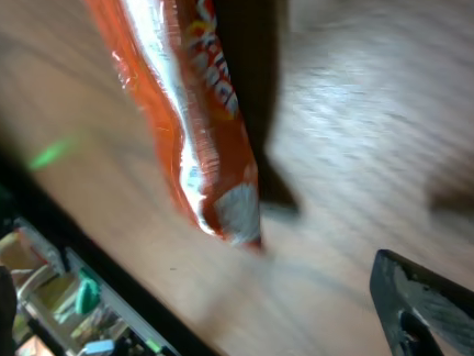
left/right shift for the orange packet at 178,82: 0.2 centimeters to the left.
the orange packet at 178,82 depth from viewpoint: 10.2 centimeters.
